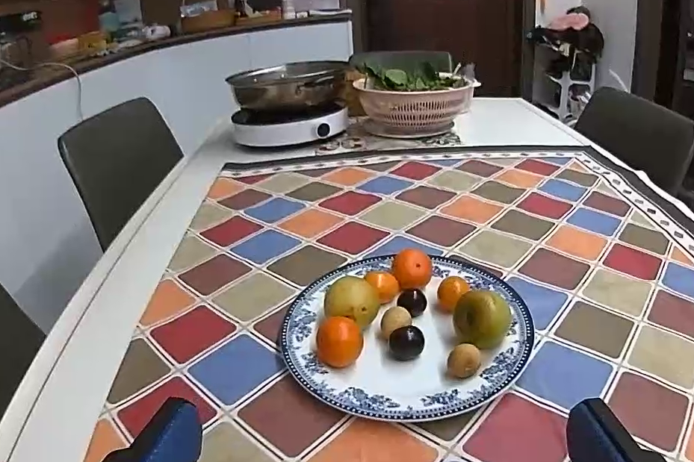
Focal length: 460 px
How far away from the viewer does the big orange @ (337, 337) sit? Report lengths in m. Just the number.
0.354

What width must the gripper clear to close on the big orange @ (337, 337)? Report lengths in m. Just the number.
0.037

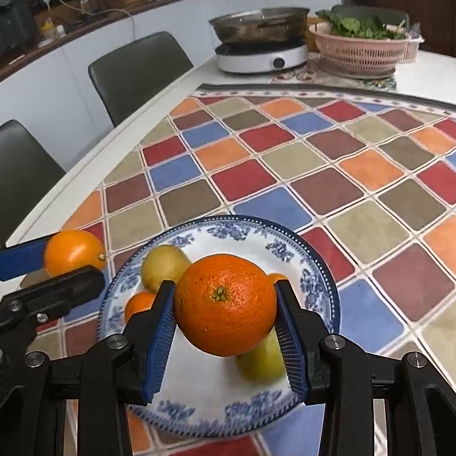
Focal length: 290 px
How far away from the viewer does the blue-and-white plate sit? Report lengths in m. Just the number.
0.185

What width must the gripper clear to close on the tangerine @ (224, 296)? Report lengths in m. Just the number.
0.038

